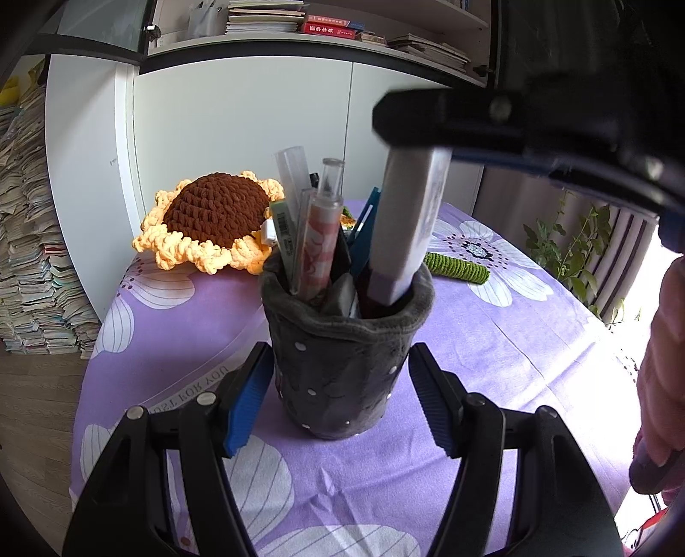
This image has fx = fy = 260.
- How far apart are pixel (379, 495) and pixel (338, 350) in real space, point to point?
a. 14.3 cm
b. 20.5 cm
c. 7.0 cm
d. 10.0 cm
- d
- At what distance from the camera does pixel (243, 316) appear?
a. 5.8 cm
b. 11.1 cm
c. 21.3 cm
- c
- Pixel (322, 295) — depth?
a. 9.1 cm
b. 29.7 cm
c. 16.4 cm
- a
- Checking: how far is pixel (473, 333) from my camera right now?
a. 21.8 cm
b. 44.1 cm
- a
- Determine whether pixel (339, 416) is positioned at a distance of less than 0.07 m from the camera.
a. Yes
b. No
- b
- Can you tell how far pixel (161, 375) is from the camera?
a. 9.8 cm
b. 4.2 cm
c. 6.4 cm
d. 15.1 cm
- d
